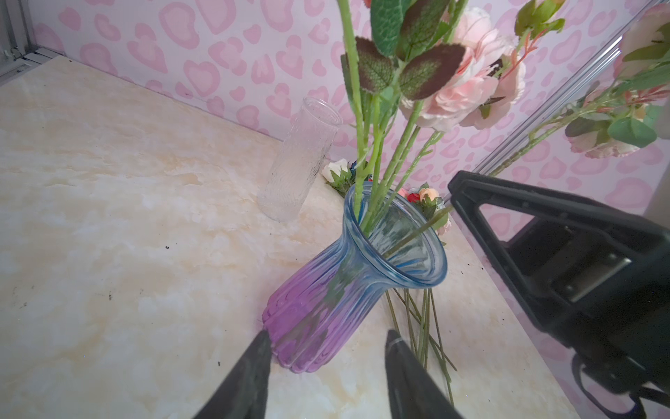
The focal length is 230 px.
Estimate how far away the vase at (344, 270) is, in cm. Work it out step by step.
Actual size ≈ 21.8 cm
Opposite edges: (264, 327), (422, 216)
Size in pixels = sqrt((422 - 264)^2 + (327 - 216)^2) = 193 px
Distance = focal length * actual size / size in pixels = 230 * 21.8 / 193 = 26.0 cm
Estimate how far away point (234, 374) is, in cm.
7.1
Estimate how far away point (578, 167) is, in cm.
64.3
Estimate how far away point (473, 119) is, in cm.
17.7
